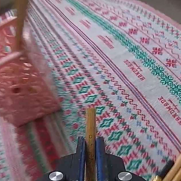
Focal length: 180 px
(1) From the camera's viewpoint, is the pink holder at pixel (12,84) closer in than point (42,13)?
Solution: Yes
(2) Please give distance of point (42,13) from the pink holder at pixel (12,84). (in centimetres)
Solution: 27.0
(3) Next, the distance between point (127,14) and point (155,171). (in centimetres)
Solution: 26.7
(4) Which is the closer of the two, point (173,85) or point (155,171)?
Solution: point (155,171)
